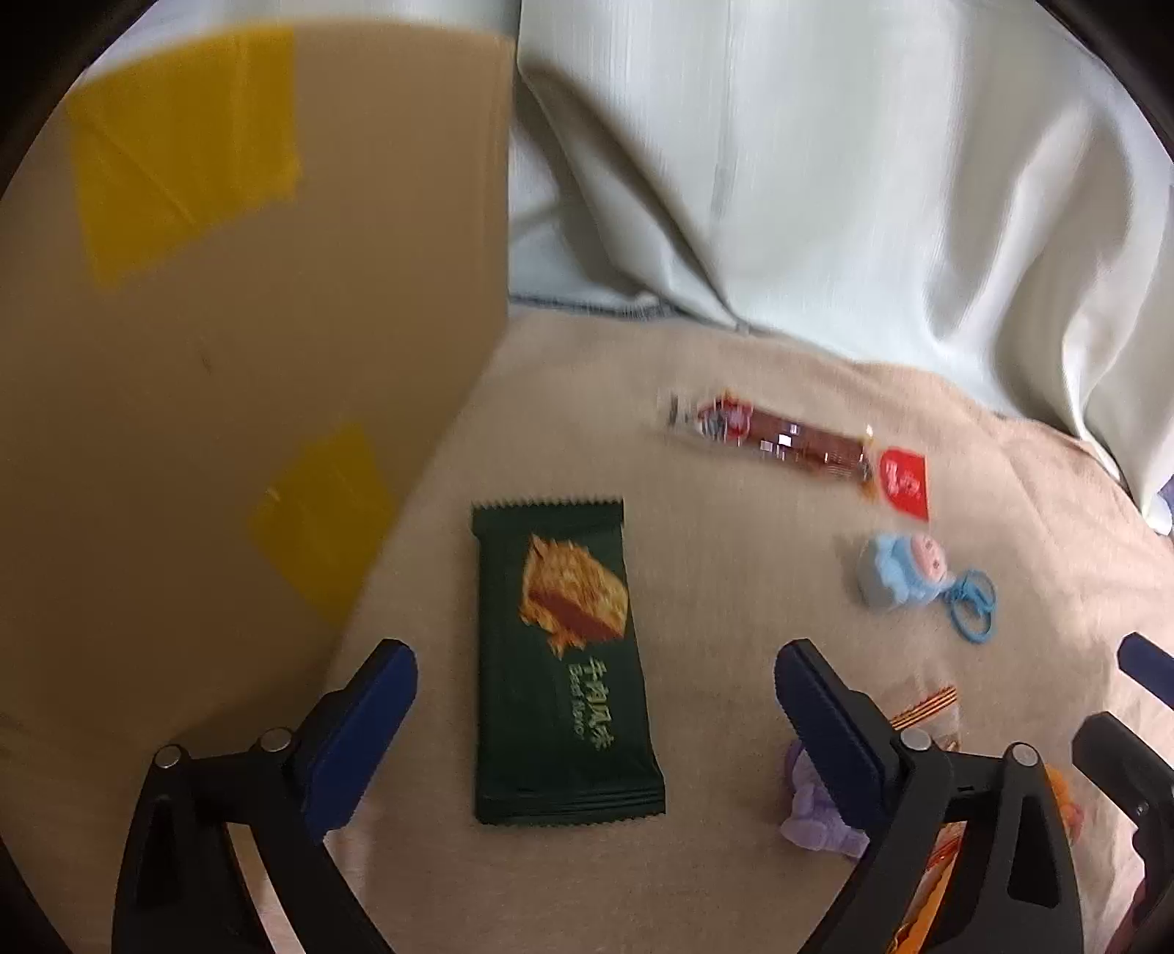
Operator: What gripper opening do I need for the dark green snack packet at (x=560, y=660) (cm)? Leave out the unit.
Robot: 4.4
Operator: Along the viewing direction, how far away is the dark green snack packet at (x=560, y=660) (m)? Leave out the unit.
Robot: 0.115
